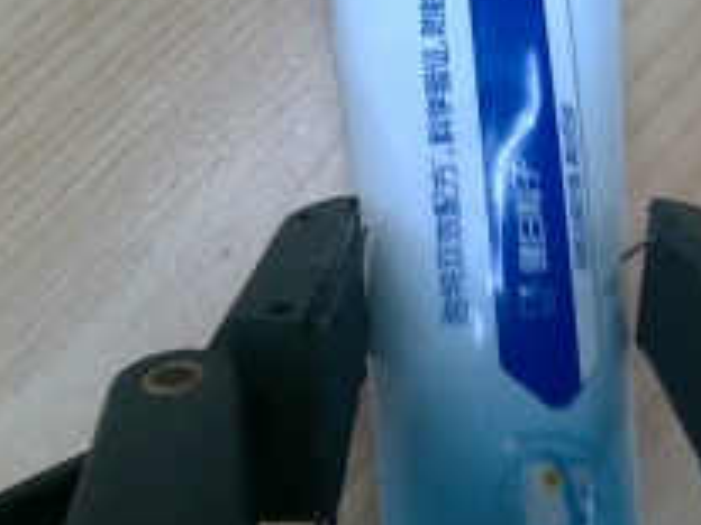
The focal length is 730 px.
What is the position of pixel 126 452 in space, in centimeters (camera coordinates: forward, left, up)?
(6.6, 1.9, -1.6)

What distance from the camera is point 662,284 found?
0.09 metres

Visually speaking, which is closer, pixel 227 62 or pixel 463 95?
pixel 463 95

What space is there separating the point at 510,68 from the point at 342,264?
3.4 centimetres

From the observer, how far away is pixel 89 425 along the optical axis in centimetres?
13.1

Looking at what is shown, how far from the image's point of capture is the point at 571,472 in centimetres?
9.1

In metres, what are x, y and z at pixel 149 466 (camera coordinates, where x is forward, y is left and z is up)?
(0.064, 0.016, -0.017)

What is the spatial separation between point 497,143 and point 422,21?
0.02m

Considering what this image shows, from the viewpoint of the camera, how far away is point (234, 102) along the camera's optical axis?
0.431 feet

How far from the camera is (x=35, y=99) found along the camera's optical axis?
134 millimetres

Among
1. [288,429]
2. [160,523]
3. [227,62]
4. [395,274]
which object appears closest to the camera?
[160,523]

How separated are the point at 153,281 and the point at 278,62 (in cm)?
4.3

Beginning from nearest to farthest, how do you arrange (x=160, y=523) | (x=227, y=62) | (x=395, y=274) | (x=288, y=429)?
1. (x=160, y=523)
2. (x=288, y=429)
3. (x=395, y=274)
4. (x=227, y=62)

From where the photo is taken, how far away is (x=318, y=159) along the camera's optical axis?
0.425 ft

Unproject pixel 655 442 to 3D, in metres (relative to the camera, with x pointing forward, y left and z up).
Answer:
(0.123, -0.054, -0.032)

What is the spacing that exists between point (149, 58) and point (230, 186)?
0.086 ft

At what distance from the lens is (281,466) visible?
0.08 m

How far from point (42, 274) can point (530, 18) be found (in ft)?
0.30

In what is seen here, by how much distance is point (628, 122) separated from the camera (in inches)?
4.93

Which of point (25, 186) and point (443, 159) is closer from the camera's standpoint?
point (443, 159)

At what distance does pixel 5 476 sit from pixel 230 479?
8.7cm

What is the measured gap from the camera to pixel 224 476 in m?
0.06

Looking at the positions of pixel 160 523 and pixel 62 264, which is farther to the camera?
pixel 62 264
